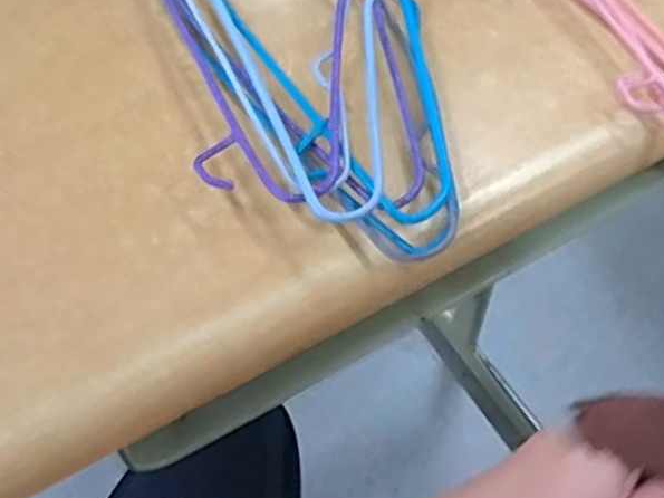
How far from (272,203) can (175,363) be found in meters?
0.096

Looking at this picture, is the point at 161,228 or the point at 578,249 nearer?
the point at 161,228

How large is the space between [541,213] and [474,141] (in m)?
0.051

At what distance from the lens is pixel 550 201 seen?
1.270 feet

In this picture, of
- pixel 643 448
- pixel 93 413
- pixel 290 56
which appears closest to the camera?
pixel 643 448

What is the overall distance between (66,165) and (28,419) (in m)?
0.138

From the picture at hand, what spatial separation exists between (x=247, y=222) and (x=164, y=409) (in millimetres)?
99

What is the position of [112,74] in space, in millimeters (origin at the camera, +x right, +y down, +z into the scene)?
(-128, -101, 421)

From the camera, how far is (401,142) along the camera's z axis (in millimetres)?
393

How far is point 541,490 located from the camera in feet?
0.920

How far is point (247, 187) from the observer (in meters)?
0.383

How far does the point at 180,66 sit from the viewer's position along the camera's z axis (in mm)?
438

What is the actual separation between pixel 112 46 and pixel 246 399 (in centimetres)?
23.5

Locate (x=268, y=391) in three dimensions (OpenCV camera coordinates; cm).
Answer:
(-4.2, 9.0, 48.9)

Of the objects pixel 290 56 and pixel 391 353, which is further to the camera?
pixel 391 353

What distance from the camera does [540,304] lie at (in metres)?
1.256

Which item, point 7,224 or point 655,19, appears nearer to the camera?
point 7,224

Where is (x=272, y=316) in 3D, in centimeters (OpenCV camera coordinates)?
(-2.7, 2.9, 33.7)

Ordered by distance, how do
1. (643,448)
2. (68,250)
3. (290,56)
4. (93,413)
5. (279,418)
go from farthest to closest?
1. (279,418)
2. (290,56)
3. (68,250)
4. (93,413)
5. (643,448)

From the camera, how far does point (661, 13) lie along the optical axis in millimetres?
457

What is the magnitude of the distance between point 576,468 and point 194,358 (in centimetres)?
15.7

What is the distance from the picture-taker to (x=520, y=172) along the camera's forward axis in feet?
1.266

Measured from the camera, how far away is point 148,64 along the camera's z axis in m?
0.432
